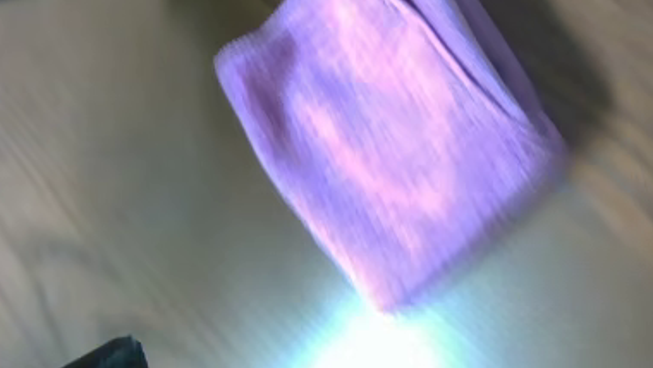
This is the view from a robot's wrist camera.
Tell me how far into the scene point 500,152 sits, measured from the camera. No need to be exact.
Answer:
Roughly 0.20 m.
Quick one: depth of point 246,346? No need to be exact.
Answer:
Roughly 0.32 m.
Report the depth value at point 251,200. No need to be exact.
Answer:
Roughly 0.32 m.
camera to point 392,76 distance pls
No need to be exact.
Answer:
Roughly 0.23 m.
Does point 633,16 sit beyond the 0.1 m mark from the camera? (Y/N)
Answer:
Y.
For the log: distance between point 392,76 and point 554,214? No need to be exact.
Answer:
Roughly 0.10 m.
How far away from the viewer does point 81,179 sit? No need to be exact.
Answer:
Roughly 0.39 m.
